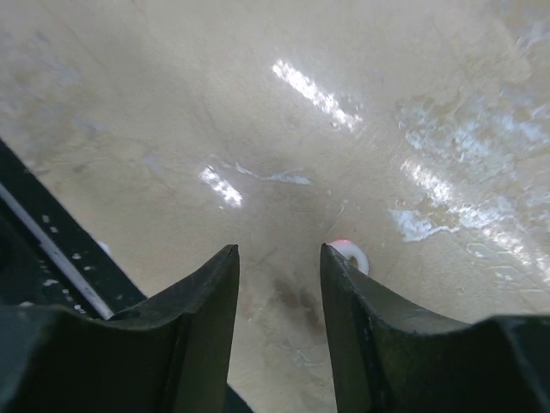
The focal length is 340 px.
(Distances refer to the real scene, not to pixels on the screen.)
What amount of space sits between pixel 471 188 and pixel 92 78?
0.248 meters

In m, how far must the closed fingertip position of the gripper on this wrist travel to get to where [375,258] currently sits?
0.058

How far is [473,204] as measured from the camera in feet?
0.542

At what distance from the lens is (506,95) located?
0.162m

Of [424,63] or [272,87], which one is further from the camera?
[272,87]

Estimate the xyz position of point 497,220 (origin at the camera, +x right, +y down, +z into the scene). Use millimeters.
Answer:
(104, 4, 162)

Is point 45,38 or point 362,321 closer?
point 362,321

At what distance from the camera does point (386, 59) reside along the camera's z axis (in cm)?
17.8

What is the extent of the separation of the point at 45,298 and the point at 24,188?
0.083 meters

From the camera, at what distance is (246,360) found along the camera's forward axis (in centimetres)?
19.8

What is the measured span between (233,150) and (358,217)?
0.083 meters

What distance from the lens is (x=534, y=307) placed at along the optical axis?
0.157 m

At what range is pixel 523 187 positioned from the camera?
0.522 ft

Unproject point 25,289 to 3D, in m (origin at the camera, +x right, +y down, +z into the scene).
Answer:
(-0.185, 0.056, 0.241)

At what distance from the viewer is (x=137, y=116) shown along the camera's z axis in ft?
0.724

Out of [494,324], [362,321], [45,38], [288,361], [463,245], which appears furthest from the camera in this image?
[45,38]

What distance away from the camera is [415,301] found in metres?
0.172

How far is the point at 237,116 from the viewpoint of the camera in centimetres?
20.1

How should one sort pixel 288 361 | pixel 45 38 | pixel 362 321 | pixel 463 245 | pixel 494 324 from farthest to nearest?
pixel 45 38, pixel 288 361, pixel 463 245, pixel 362 321, pixel 494 324

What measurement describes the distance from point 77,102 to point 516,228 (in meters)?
0.280

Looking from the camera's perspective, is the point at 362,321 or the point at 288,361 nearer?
the point at 362,321

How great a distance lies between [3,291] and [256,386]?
20.2 centimetres

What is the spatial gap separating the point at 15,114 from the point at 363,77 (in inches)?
10.03

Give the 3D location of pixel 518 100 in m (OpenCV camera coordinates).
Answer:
(0.114, -0.053, 0.160)

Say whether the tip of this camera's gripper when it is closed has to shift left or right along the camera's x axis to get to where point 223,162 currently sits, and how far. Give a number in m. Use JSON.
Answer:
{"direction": "left", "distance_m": 0.033}

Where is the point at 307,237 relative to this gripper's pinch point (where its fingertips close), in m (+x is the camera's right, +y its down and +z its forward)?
(0.016, -0.004, 0.039)

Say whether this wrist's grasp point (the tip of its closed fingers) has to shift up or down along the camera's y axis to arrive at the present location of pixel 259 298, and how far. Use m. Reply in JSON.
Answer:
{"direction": "down", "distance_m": 0.032}
